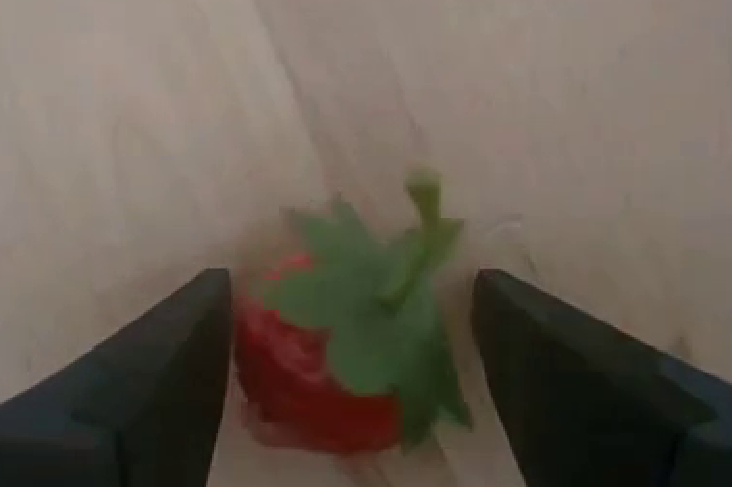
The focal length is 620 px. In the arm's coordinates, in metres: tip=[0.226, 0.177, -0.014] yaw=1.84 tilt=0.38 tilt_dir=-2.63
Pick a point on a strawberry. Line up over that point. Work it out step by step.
Strawberry: pixel (349, 345)
Where the gripper would land: (368, 295)
Offset right in the picture ≈ -0.003 m
Offset up in the picture ≈ -0.006 m
Picture right, in the arm's axes = (cos(yaw), sin(yaw)) = (cos(1.84), sin(1.84)) = (-0.266, 0.964)
Picture up, in the arm's axes = (-sin(yaw), cos(yaw)) = (-0.964, -0.266)
Move = offset right · picture right + offset up · picture up = -0.003 · (-0.266, 0.964) + (-0.006) · (-0.964, -0.266) = (0.007, -0.001) m
Goal = tip + move = (0.226, 0.177) + (0.007, -0.001) = (0.233, 0.176) m
Distance to move = √(0.007² + (-0.001)²) = 0.007 m
Lined up already (within 0.02 m)? 0.007 < 0.02, so yes
